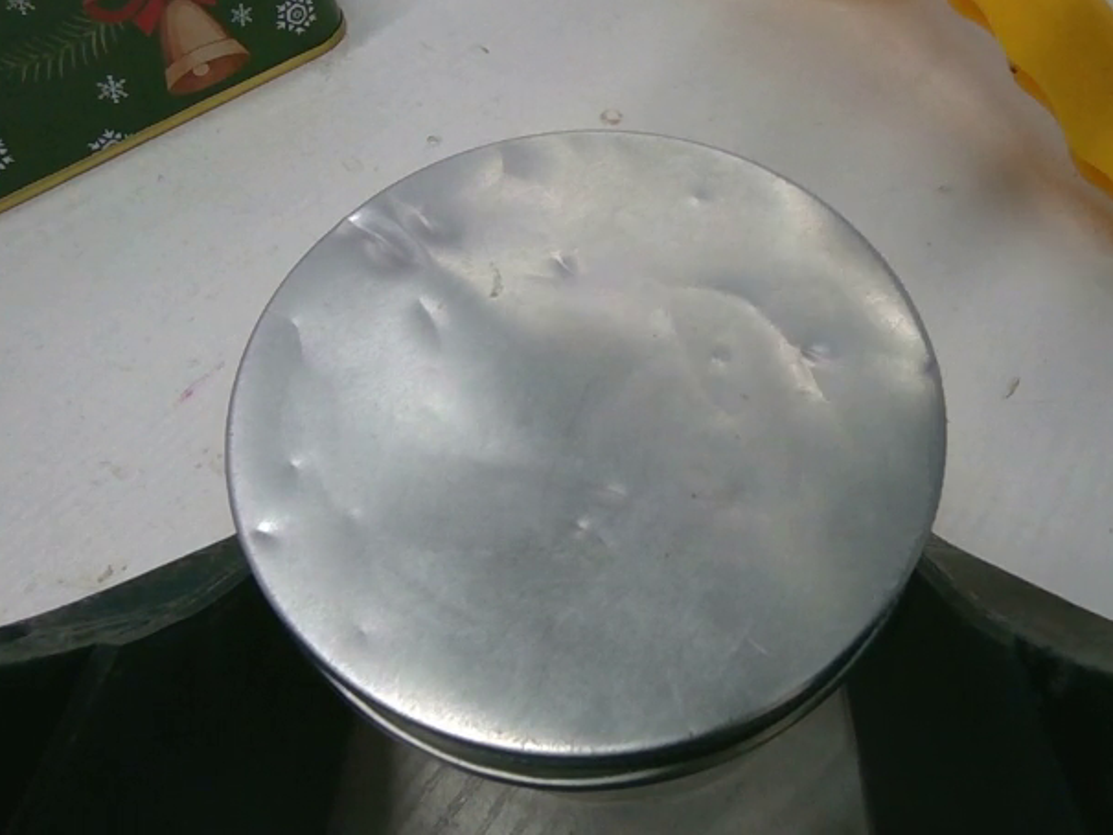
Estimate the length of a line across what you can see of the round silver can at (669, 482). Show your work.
Actual size ≈ 7.6 cm
Opposite edges: (229, 482), (940, 482)
Size in the image = 940 - 229 = 711 px
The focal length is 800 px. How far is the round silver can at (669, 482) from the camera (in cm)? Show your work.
Depth = focal length · actual size / size in the image = 800 · 7.6 / 711 = 8.6 cm
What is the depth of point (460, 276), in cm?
9.7
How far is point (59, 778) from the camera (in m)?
0.06
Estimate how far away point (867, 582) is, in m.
0.08
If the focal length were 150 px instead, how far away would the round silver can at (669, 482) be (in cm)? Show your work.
Depth = focal length · actual size / size in the image = 150 · 7.6 / 711 = 1.6 cm
